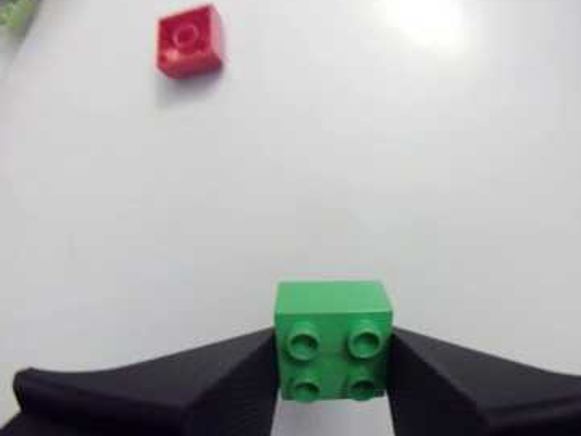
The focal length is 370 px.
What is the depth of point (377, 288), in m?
0.104
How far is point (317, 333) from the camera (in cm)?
9.2
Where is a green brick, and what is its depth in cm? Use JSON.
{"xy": [332, 314], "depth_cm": 9.3}
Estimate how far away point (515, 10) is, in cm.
17.1
